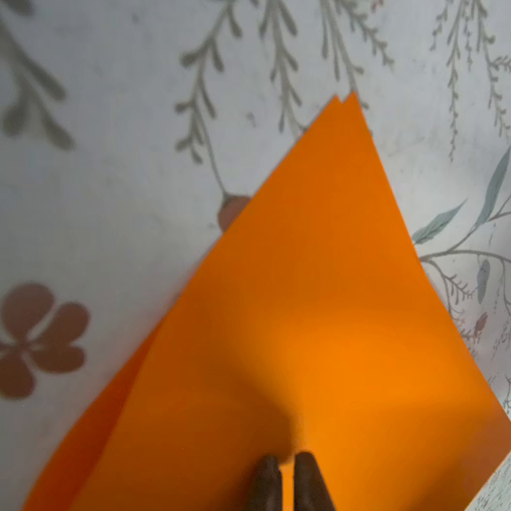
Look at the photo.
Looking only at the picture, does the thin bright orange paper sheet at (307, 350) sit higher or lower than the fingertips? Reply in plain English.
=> The thin bright orange paper sheet at (307, 350) is higher in the picture.
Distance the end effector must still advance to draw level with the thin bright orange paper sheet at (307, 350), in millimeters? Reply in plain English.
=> The forward offset of the thin bright orange paper sheet at (307, 350) from the gripper's fingertips along the gripper's pointing direction is 9mm.
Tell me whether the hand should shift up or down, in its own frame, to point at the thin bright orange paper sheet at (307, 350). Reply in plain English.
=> For pointing at the thin bright orange paper sheet at (307, 350), the required vertical shift in the gripper's own frame is up.
